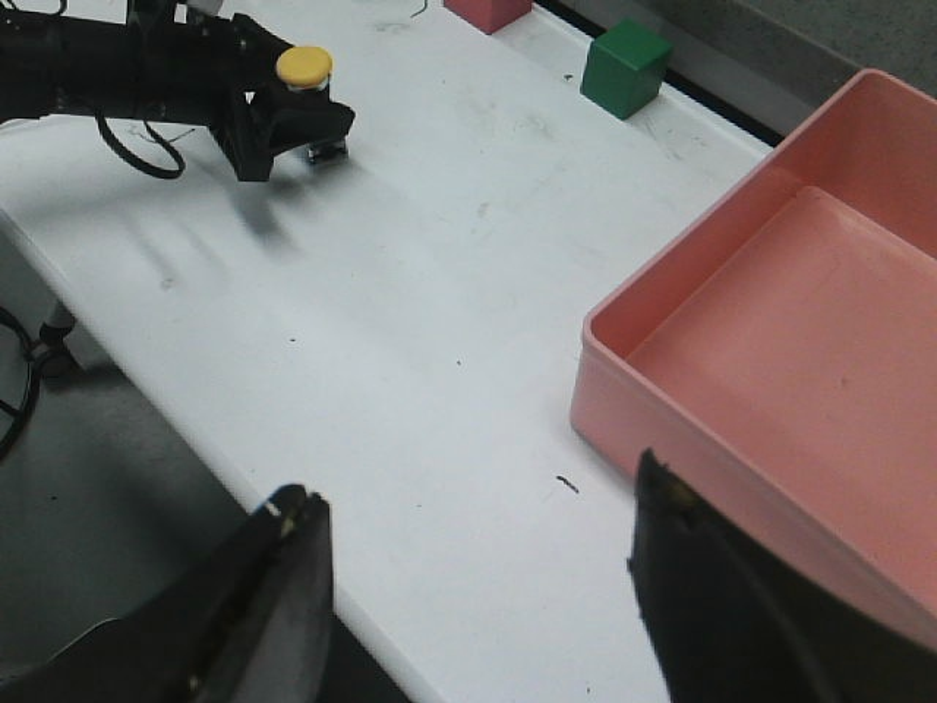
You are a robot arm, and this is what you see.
With the gripper as reference, the pink bin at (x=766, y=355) sits to the right.
The pink bin sits 47cm from the camera.
